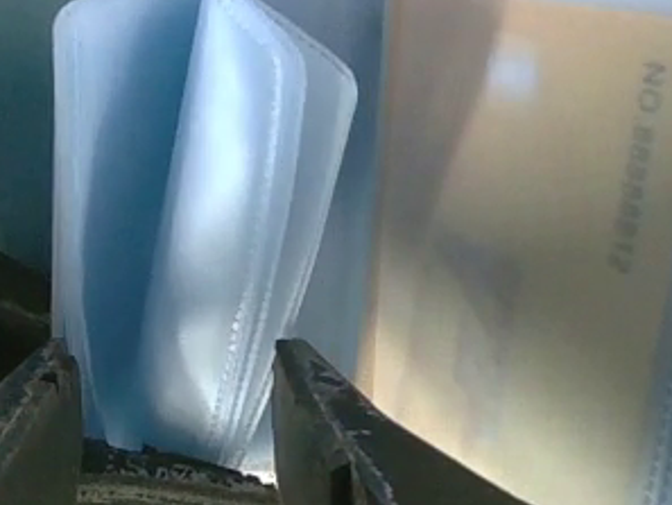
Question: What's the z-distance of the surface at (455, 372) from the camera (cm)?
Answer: The surface at (455, 372) sits about 15.8 cm away.

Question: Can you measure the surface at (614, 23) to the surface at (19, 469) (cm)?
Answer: Roughly 8.5 cm.

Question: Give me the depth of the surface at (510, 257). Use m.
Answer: Somewhere near 0.143 m.

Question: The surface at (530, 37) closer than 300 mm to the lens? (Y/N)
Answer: Y

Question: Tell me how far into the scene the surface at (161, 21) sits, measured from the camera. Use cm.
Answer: The depth is 13.5 cm.

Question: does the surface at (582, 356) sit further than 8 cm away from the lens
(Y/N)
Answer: Y

